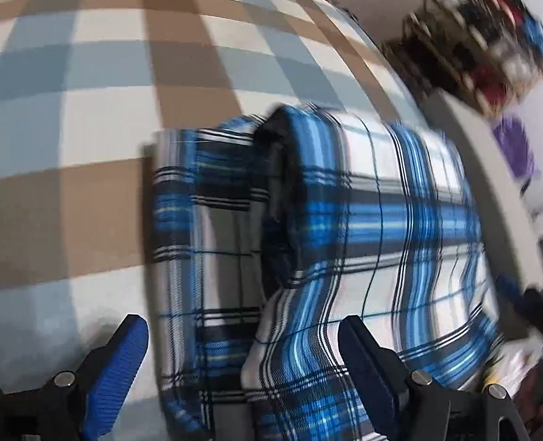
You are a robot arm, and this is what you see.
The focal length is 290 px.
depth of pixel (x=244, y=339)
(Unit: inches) 5.6
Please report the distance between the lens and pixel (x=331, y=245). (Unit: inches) 5.2
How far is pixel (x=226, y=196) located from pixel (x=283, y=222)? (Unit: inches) 1.7
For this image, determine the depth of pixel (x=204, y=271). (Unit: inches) 5.7
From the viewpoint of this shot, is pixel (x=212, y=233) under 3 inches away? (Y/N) N
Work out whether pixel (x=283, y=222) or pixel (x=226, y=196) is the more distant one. pixel (x=226, y=196)
